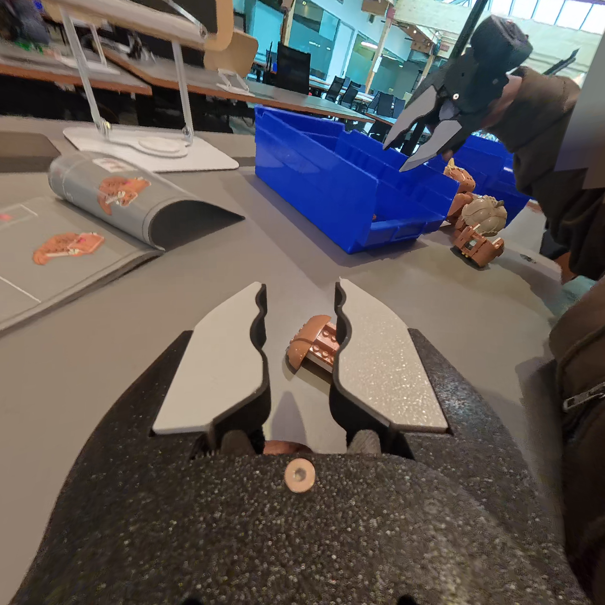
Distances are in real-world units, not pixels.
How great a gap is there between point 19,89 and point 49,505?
177.6 centimetres

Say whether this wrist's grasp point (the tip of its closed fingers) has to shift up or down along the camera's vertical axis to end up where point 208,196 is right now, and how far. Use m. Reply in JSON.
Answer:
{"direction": "up", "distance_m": 0.144}

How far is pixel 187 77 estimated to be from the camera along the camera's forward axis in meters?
1.51

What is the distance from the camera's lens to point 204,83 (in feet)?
4.98

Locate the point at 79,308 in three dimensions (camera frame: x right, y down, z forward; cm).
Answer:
(-16.5, 0.5, 18.8)

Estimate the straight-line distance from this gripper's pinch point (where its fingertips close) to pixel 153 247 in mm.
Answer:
174

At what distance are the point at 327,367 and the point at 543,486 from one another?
0.578 ft

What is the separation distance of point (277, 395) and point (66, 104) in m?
1.77

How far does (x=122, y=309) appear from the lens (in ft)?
0.65

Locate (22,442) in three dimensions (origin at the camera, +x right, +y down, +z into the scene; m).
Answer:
(-0.141, 0.071, 0.128)

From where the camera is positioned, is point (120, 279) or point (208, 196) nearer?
point (120, 279)

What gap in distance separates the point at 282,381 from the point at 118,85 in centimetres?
172.8

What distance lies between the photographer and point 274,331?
22.2cm

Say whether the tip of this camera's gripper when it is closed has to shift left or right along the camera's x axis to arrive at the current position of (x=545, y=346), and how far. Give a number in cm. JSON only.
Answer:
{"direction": "right", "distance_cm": 30.3}

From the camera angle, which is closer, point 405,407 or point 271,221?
point 405,407

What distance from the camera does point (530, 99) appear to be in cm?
34.6

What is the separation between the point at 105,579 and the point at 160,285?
0.716 ft

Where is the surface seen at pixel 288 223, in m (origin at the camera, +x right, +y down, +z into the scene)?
(-0.021, -0.114, 0.369)

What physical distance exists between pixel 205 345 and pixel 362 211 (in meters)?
0.27

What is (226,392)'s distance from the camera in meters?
0.07

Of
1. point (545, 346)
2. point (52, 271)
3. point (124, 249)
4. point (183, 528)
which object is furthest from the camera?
point (545, 346)

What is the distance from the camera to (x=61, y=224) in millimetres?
231

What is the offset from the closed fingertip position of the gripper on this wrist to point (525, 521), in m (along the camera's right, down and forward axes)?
(0.042, 0.050, -0.097)

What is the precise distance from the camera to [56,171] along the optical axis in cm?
24.1

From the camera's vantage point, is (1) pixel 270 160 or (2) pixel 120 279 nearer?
(2) pixel 120 279

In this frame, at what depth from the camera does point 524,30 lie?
4.00 metres

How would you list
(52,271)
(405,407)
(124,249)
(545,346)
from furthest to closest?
1. (545,346)
2. (124,249)
3. (52,271)
4. (405,407)
